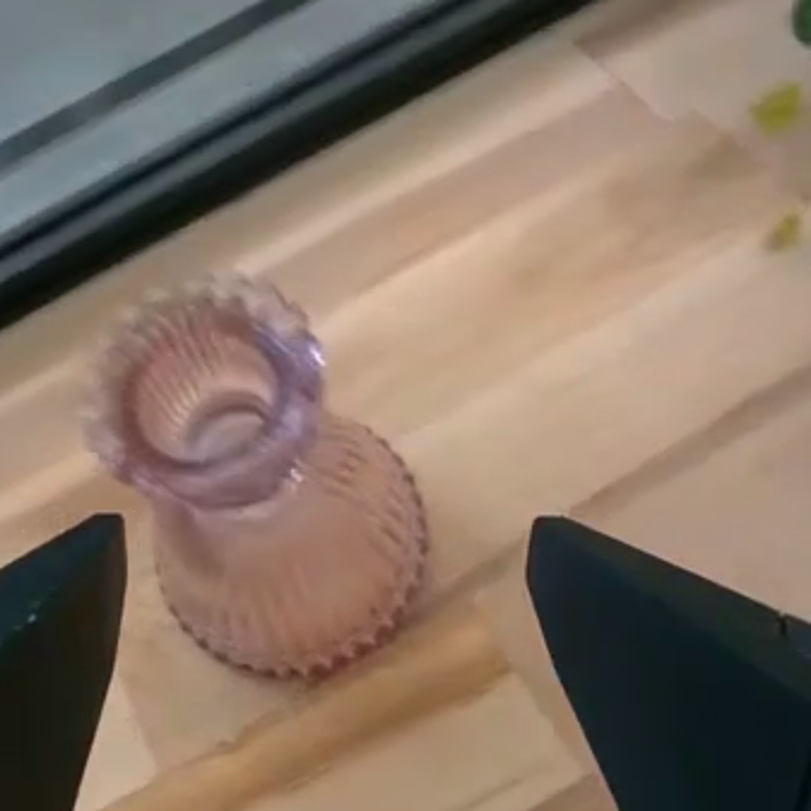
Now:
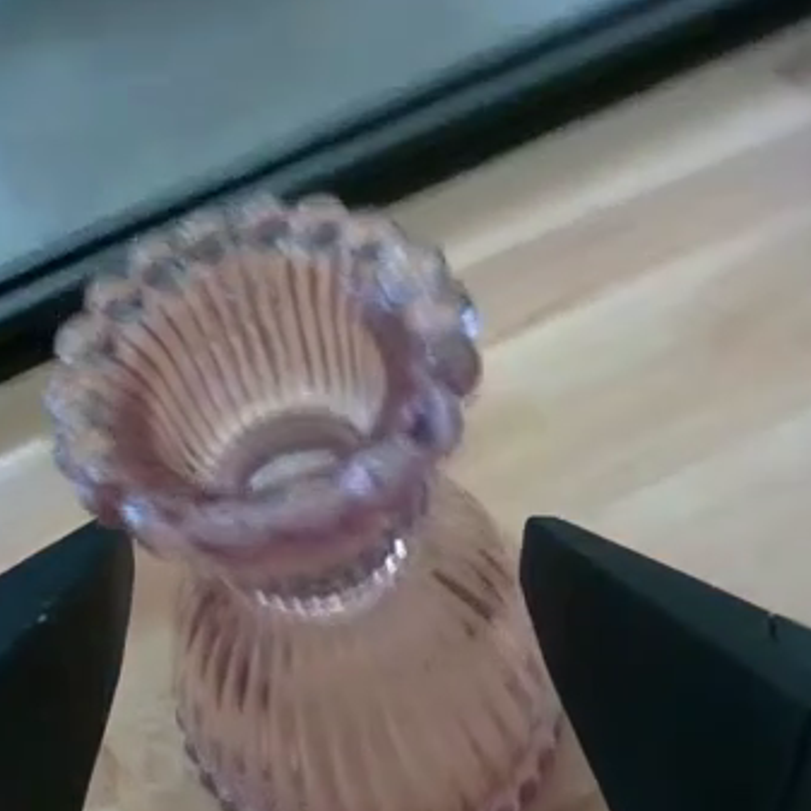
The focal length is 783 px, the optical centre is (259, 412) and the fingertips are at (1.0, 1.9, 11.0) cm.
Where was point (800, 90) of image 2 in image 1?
[594, 63]
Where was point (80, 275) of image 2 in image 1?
[32, 258]
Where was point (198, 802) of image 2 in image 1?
[179, 641]
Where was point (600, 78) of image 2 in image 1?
[435, 63]
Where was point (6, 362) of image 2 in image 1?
out of view
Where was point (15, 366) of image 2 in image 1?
out of view
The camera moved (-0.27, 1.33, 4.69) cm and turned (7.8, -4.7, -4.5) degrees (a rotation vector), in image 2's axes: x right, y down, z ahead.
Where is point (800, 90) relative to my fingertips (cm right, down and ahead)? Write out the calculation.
Same point in image 1: (594, 63)
Lens distortion: small
With the camera's turn undone = (594, 63) rotated by (-7.8, 4.7, 4.5) degrees = (677, 202)
Disparity in x = 677 - 800 = -123 px
Pixels from centre = 677 - 259 = 418 px
Depth = (focal length * move right - pixels from centre * move ahead) / disparity = (783 * (-0.27) - 418 * 4.69) / (-123) = (-211.41 - 1960.42) / (-123) = -2171.83 / (-123) = 17.7 cm
Right of the camera ~ 12.4 cm
Down from the camera ~ -7.4 cm
From the fingertips = (right, down, depth) - fingertips = (12.4, -7.4, 17.7) - (1.0, 1.9, 11.0) = (11.4, -9.3, 6.7) cm
Between the fingers? no
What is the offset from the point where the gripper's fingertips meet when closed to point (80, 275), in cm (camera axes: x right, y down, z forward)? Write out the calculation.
Same point in image 1: (32, 258)
Lens distortion: small
With the camera's turn undone = (32, 258) rotated by (-7.8, 4.7, 4.5) degrees = (112, 354)
Disparity in y = 354 - 275 = 79 px
Pixels from centre = 354 - 412 = -58 px
Depth = (focal length * move down - pixels from centre * move ahead) / disparity = (783 * 1.33 - (-58) * 4.69) / 79 = (1041.39 - (-272.02)) / 79 = 1313.41 / 79 = 16.6 cm
Right of the camera = (x - centre x) * depth / focal length = (80 - 259) * 16.6 / 783 = -3.8 cm
Down from the camera = (y - centre y) * depth / focal length = (275 - 412) * 16.6 / 783 = -2.9 cm
From the fingertips = (right, down, depth) - fingertips = (-3.8, -2.9, 16.6) - (1.0, 1.9, 11.0) = (-4.8, -4.8, 5.6) cm
Between the fingers? no
